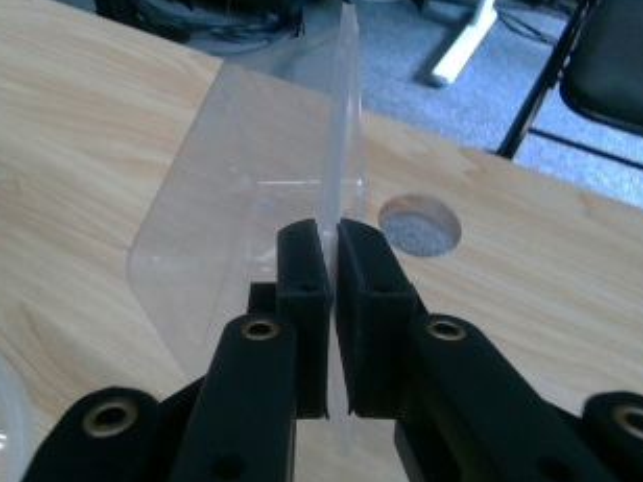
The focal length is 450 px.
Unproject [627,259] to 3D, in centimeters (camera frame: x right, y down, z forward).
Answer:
(17.6, 1.1, 27.8)

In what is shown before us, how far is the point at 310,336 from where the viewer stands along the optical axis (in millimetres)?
80

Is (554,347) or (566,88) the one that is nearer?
(554,347)

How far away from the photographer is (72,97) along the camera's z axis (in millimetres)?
337

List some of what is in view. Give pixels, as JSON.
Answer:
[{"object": "clear container", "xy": [257, 186]}]

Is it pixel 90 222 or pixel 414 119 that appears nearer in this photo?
pixel 90 222

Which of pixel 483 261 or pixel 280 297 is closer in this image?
pixel 280 297

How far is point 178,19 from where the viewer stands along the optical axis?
144.6 cm

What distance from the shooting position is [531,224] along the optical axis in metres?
0.290

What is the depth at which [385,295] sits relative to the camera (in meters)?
0.077

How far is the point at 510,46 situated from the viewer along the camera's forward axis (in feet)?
5.153

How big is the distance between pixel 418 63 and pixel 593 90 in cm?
87.7

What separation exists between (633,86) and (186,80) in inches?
24.93

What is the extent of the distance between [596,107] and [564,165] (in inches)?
22.39

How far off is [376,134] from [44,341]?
0.813ft

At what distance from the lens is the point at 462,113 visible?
1333 millimetres

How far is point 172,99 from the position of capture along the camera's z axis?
342 millimetres

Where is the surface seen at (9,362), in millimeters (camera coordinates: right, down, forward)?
(-155, 60, 210)
